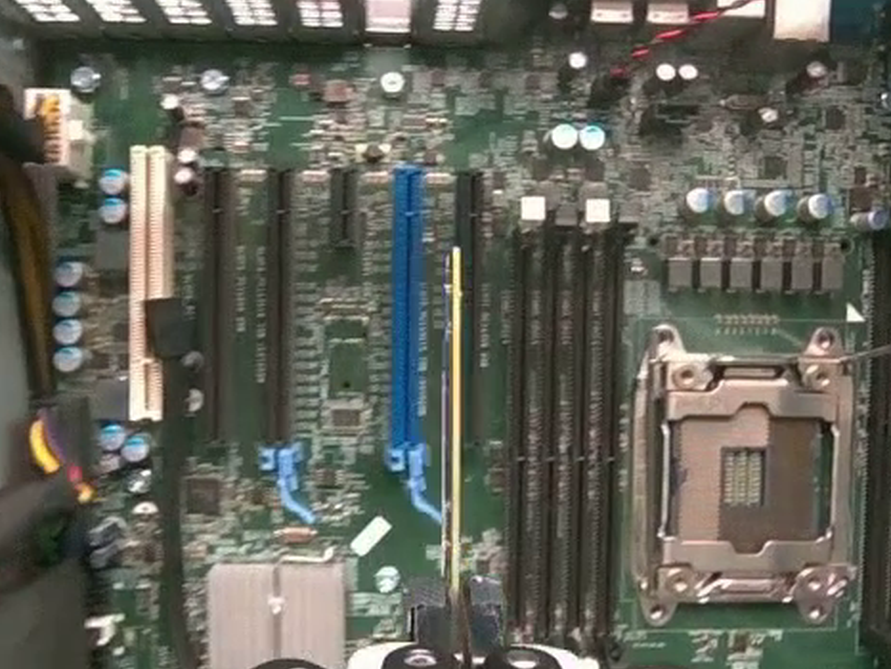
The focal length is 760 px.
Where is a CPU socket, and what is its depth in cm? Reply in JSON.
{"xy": [740, 438], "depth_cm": 25.5}
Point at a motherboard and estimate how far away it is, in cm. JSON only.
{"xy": [557, 281], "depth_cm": 25.1}
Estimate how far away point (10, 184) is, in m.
0.22
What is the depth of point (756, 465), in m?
0.26
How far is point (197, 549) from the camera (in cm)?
25.3
